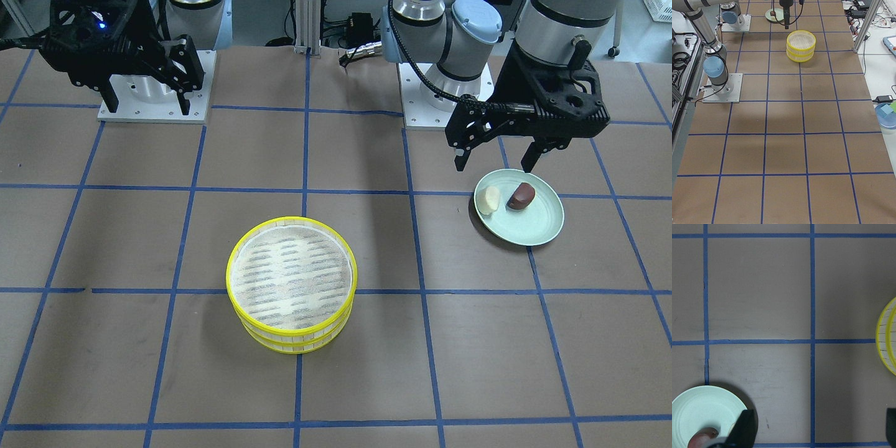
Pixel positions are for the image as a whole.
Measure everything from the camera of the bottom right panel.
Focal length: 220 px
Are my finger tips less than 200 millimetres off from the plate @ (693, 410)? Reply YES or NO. NO
